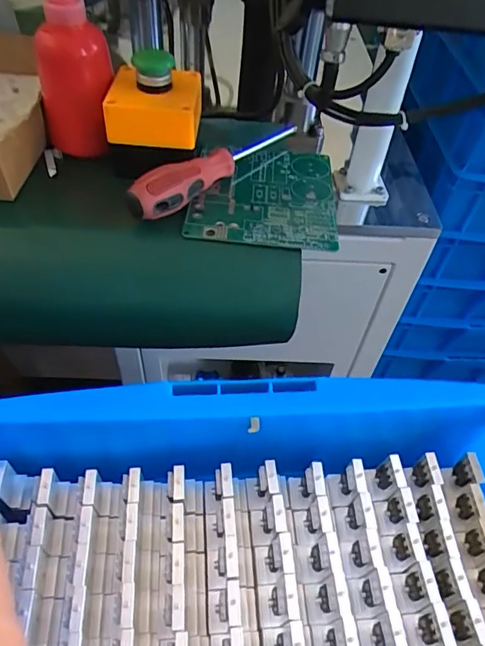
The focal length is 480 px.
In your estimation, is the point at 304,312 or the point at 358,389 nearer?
the point at 358,389

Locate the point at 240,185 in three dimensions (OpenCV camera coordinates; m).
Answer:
(-0.002, -0.130, 0.453)

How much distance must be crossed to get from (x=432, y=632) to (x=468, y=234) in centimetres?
65.6

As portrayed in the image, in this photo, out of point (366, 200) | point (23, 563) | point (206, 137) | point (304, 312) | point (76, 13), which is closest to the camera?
point (23, 563)

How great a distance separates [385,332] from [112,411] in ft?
1.577

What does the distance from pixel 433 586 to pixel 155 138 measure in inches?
15.84

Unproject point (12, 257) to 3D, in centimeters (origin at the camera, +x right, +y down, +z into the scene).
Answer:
(-18.1, -5.1, 37.8)

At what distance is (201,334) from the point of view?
1.316ft

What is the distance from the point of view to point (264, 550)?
34.5 centimetres

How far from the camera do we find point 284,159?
45.8 cm

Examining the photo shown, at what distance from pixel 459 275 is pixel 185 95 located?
0.648m

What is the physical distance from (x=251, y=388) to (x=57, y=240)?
0.196 metres

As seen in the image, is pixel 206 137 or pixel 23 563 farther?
pixel 206 137

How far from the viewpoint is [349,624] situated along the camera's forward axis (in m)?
0.297

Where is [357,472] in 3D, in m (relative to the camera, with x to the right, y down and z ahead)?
(0.085, 0.110, 0.356)

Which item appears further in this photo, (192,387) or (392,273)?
(392,273)

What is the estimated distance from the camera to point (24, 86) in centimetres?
49.6

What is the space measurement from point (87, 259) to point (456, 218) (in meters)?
0.632

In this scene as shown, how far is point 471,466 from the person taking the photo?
0.365 m

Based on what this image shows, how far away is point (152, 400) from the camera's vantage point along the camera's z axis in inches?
13.30

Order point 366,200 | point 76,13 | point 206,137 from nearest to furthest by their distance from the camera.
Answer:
1. point 76,13
2. point 206,137
3. point 366,200

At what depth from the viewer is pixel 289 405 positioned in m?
0.349

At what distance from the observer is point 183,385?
350 mm
